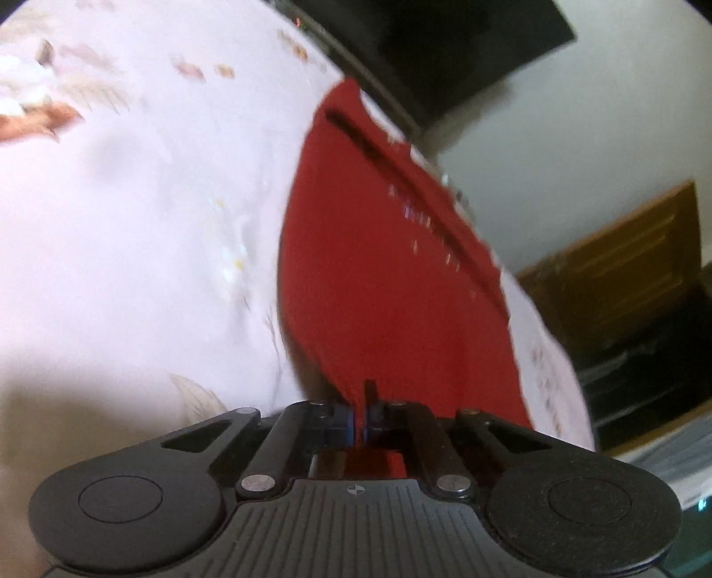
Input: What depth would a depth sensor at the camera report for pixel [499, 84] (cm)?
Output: 99.3
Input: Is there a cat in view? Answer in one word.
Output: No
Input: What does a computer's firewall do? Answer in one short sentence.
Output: It blocks unwanted network traffic.
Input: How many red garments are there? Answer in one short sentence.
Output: There is one red garment.
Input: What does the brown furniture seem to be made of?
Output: Wood
